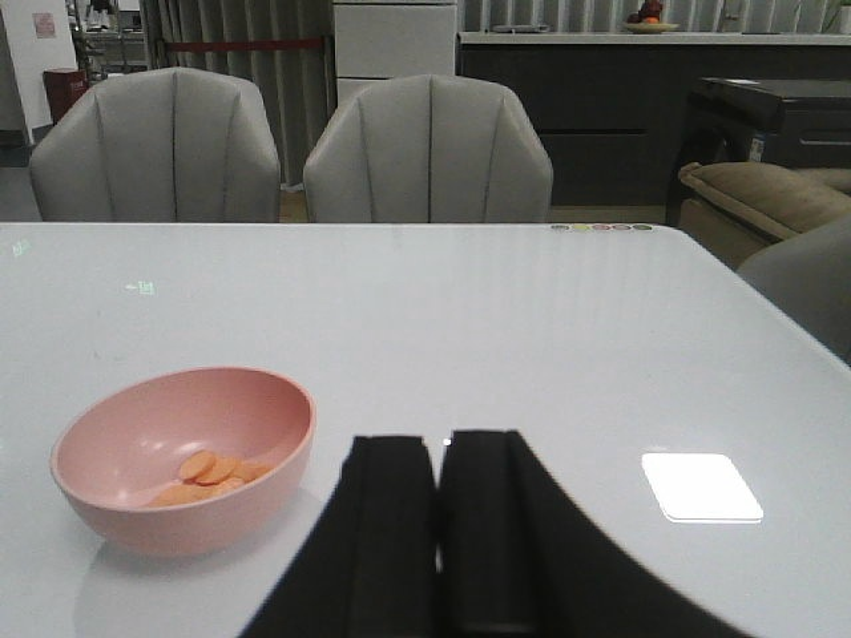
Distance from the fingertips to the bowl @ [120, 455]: 32 centimeters.
